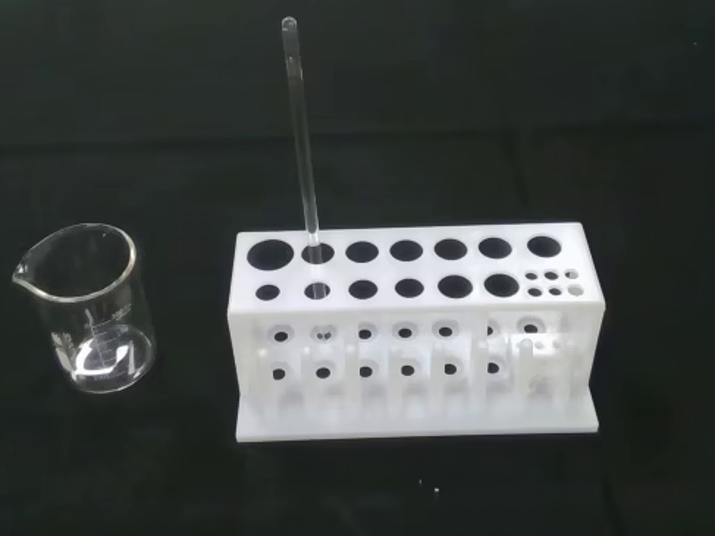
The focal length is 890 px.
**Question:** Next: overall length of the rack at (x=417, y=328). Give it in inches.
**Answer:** It comes to about 8.9 in.

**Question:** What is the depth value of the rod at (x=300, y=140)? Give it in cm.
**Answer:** I'd estimate 53.7 cm.

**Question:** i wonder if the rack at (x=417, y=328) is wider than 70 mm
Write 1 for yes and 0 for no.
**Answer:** 1

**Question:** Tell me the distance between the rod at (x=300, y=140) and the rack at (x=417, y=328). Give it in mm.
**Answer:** I'd say 137 mm.

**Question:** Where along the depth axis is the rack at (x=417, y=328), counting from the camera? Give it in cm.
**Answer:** The depth is 55.4 cm.

